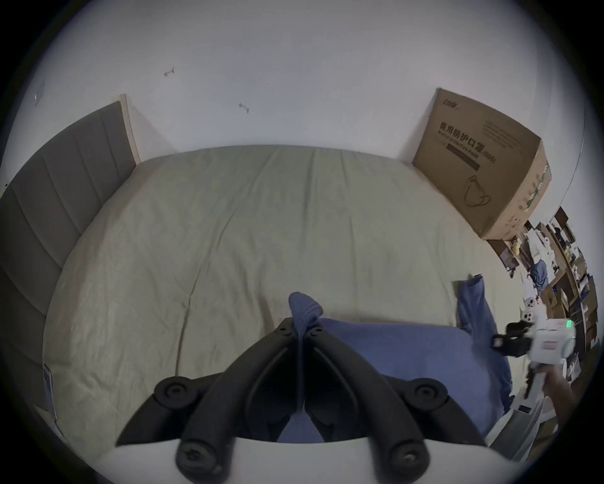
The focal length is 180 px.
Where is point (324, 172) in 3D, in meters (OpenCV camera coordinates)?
(0.073, -0.234, 0.561)

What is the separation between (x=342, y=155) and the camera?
0.70m

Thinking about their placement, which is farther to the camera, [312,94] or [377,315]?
[312,94]

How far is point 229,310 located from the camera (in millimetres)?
241

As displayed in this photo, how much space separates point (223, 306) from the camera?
24.3cm

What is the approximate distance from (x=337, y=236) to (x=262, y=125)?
0.63 metres

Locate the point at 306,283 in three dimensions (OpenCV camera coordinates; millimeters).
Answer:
(7, 67, 288)

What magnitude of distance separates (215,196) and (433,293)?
0.56 meters

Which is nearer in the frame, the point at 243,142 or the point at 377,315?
the point at 377,315

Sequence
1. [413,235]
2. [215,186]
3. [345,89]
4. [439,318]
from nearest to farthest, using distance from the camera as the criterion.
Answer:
[439,318], [413,235], [215,186], [345,89]

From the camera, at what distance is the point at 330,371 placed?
6.3 cm

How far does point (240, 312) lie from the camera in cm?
24.2

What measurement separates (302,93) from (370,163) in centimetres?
42.1

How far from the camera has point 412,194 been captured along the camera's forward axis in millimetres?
566

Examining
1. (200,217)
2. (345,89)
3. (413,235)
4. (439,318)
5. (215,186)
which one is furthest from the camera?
(345,89)

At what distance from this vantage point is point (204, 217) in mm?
364

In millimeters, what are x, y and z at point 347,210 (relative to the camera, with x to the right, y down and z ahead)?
(112, -80, 433)

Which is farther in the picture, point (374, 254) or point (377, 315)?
point (374, 254)

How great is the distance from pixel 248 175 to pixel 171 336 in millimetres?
458

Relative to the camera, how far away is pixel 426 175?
76.3 centimetres

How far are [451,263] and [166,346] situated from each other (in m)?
0.62

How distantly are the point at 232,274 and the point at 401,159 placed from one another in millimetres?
1047

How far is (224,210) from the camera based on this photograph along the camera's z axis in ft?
1.27
